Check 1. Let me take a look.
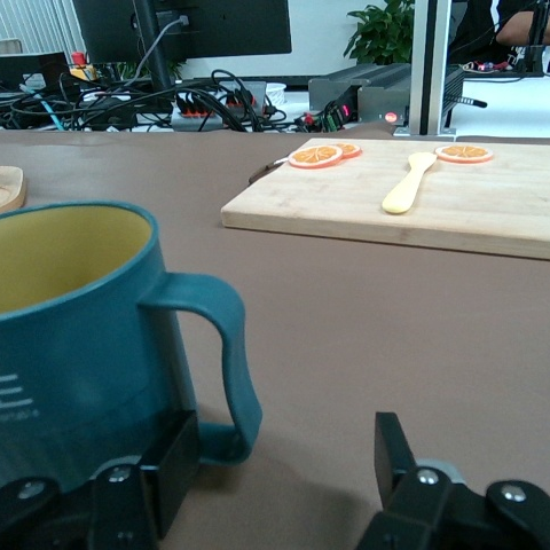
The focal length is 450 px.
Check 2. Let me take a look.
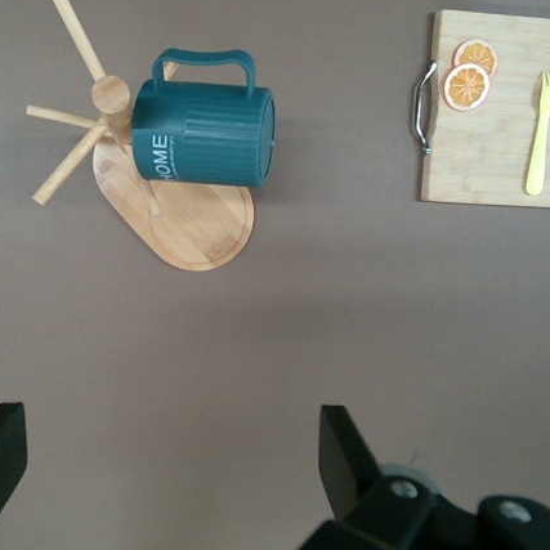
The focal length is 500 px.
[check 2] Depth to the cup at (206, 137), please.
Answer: 359 mm
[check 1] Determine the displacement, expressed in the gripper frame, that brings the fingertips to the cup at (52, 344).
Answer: 57 mm to the left / 50 mm up / 47 mm back
